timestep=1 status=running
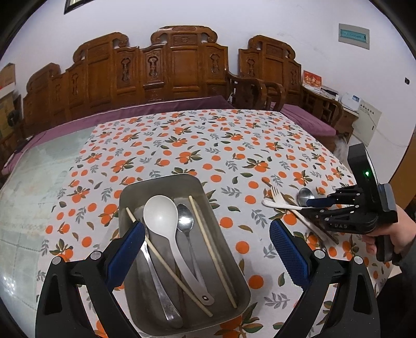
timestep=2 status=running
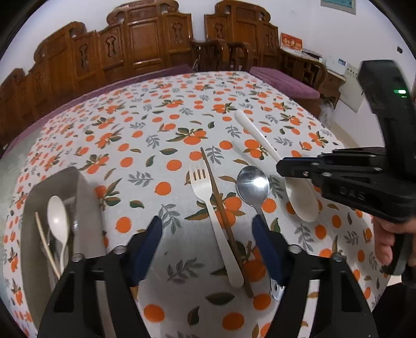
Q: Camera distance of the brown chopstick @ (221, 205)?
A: approximately 0.184m
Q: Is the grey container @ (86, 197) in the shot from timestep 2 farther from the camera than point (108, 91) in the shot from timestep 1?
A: nope
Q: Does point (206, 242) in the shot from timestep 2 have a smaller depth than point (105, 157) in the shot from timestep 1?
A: yep
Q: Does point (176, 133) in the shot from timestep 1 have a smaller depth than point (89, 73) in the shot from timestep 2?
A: yep
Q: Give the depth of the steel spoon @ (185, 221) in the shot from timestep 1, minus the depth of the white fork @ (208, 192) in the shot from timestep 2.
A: 0.031m
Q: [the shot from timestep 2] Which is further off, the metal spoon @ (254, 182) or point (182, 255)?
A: the metal spoon @ (254, 182)
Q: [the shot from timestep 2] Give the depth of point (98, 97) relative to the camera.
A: approximately 0.408m
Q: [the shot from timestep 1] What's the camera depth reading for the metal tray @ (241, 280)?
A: approximately 0.144m
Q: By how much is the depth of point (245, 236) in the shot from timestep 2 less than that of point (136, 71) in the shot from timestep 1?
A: 0.771m
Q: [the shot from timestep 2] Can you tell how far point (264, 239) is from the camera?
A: approximately 0.089m
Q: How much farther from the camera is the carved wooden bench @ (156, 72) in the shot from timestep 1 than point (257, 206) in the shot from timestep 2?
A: 0.797m
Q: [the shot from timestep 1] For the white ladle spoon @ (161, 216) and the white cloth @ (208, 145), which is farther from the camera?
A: the white cloth
